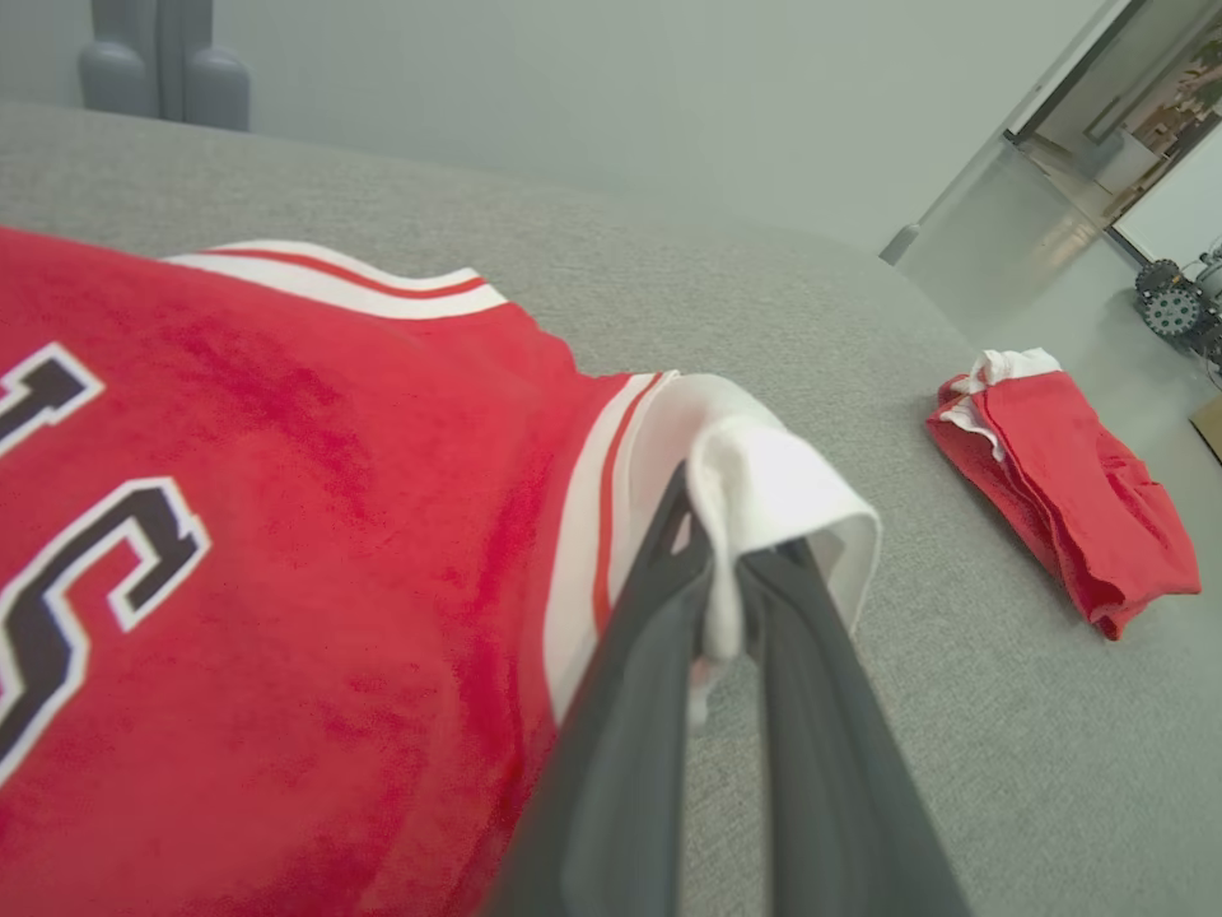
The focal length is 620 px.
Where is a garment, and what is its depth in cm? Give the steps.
Location: (1092, 517)
Edge pixels: (983, 387), (1160, 595)
Apparent span = sqrt((1160 - 983)**2 + (595 - 387)**2) = 273 px
True span ~ 13.5 cm
Distance = focal length * true span / apparent span = 620 * 13.5 / 273 = 30.7 cm
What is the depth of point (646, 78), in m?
0.638
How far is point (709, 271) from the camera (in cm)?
37.9
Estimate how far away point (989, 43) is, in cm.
81.1
